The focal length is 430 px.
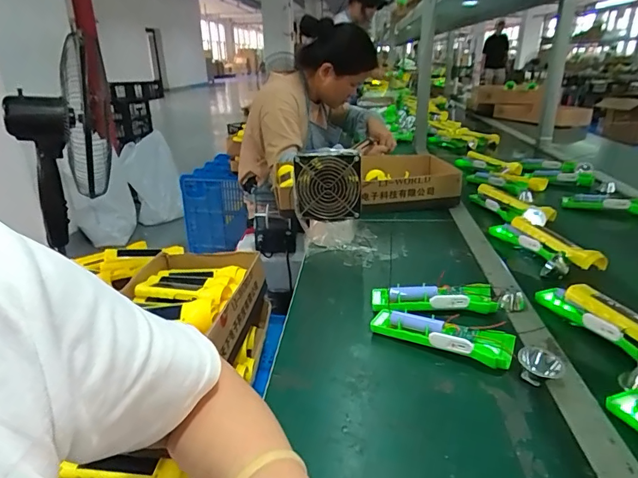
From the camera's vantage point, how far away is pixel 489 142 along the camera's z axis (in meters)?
1.62

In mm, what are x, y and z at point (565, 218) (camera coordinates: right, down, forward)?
(554, -46, 978)

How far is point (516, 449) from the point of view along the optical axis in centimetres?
38.8

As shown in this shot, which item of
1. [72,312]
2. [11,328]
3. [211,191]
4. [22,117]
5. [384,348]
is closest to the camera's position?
[11,328]

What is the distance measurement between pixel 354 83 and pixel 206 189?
3.122 ft

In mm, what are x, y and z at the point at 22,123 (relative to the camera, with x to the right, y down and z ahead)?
(-745, -290, 1080)

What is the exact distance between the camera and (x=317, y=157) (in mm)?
768

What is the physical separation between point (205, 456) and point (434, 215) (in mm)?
749

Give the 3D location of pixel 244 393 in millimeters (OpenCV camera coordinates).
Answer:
(-60, 124, 346)

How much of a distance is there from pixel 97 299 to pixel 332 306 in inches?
16.06

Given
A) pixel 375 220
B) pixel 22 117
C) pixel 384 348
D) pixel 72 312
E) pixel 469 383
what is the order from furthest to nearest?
pixel 22 117
pixel 375 220
pixel 384 348
pixel 469 383
pixel 72 312

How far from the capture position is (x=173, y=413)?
0.30m

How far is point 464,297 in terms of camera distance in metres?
0.56

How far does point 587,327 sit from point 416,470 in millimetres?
322

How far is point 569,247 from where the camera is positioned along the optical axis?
0.70 metres

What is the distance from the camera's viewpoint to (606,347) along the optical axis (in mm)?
547

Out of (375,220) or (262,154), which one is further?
(262,154)

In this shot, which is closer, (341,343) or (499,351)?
(499,351)

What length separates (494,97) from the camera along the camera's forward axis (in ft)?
7.12

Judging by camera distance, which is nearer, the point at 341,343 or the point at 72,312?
the point at 72,312

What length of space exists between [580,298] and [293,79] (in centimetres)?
105.9

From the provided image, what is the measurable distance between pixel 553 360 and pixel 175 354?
390 millimetres

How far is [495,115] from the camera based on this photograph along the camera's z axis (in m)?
2.31
